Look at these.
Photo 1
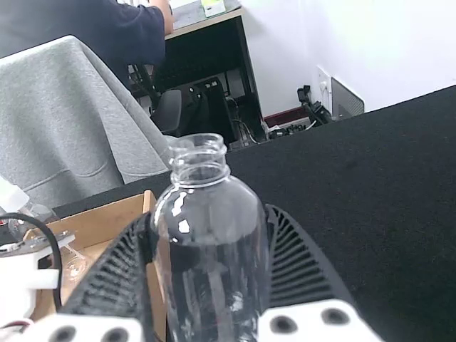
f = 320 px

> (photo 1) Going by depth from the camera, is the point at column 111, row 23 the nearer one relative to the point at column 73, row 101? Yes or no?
no
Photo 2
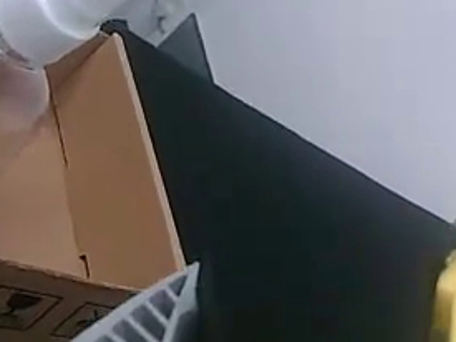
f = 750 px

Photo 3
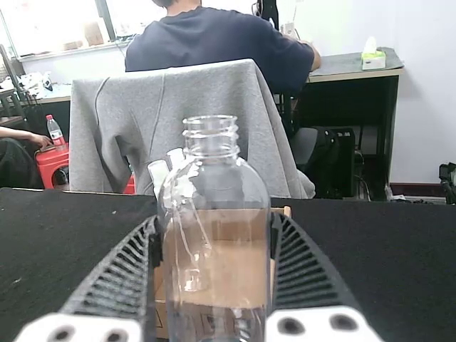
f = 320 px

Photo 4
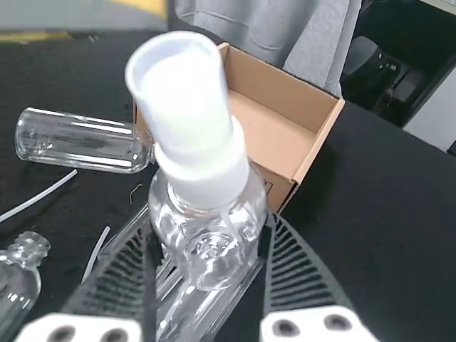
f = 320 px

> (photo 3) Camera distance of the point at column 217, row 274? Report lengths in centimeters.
12.4 centimetres
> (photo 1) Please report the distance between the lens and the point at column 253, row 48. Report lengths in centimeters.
146.6 centimetres
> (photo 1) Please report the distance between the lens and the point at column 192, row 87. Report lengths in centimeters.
104.8 centimetres
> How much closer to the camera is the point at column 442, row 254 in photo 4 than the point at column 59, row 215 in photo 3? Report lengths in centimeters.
23.3 centimetres
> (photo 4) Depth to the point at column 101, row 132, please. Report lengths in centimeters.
26.0 centimetres
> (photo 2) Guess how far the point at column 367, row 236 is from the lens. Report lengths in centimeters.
60.3 centimetres
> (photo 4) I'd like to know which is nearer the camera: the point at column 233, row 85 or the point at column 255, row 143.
the point at column 255, row 143
